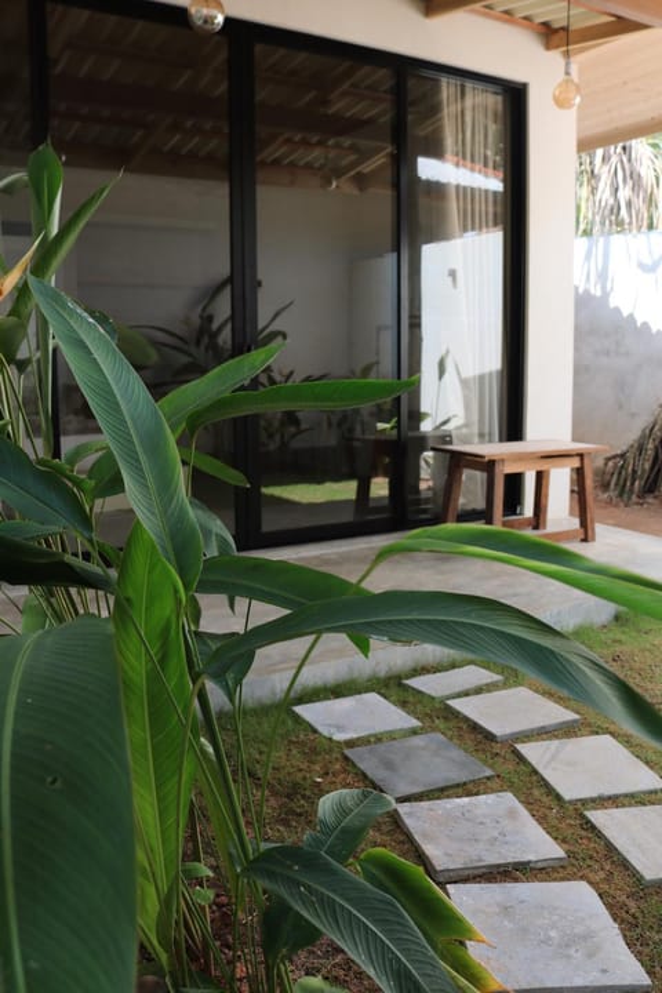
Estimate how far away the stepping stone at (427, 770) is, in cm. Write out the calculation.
Opposite edges: (345, 753), (492, 774)
Physical span ≈ 38.7 cm
Span in the image = √((492 − 345)² + (774 − 753)²) = 148 px
Focal length ≈ 930 px
Distance = focal length × physical span / span in the image = 930 × 38.7 / 148 = 243.2 cm
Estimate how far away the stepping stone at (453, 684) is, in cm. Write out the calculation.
Opposite edges: (403, 683), (502, 679)
Physical span ≈ 33.2 cm
Span in the image = √((502 − 403)² + (683 − 679)²) = 99 px
Distance = focal length × physical span / span in the image = 930 × 33.2 / 99 = 311.9 cm
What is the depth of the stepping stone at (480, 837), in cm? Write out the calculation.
Opposite edges: (396, 808), (565, 859)
Physical span ≈ 38.5 cm
Span in the image = √((565 − 396)² + (859 − 808)²) = 177 px
Distance = focal length × physical span / span in the image = 930 × 38.5 / 177 = 202.3 cm
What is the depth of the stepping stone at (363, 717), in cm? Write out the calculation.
Opposite edges: (292, 707), (420, 726)
Physical span ≈ 38.4 cm
Span in the image = √((420 − 292)² + (726 − 707)²) = 129 px
Distance = focal length × physical span / span in the image = 930 × 38.4 / 129 = 276.8 cm
